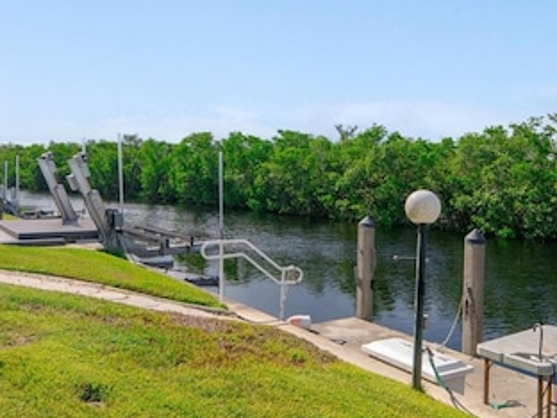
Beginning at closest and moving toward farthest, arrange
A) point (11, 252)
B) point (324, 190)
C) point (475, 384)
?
point (475, 384) → point (11, 252) → point (324, 190)

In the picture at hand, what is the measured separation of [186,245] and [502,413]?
48.9ft

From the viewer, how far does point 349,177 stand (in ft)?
123

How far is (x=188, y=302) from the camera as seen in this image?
1141 cm

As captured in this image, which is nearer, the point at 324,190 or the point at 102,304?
the point at 102,304

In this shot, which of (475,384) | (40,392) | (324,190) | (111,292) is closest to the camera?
(40,392)

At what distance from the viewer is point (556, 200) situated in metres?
28.4

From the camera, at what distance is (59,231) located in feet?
61.4

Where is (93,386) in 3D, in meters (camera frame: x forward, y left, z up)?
(5.51, 1.44, -1.38)

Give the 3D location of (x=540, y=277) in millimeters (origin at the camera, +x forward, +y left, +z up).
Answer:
(20453, -7837, -2047)

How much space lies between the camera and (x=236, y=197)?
159 ft

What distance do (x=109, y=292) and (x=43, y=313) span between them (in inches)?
125

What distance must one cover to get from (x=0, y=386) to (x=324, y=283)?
48.3ft

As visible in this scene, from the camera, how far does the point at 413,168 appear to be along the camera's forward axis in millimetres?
36492

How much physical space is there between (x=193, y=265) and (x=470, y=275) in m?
12.5

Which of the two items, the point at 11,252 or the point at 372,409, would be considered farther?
the point at 11,252

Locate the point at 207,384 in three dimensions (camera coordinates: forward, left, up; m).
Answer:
(5.82, 0.58, -1.45)

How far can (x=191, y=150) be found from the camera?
174ft

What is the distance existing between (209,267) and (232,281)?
208 cm

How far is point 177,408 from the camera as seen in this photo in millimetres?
5307

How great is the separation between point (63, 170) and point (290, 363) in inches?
2534

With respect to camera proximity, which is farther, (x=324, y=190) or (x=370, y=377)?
(x=324, y=190)

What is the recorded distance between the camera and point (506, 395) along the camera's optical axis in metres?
8.15
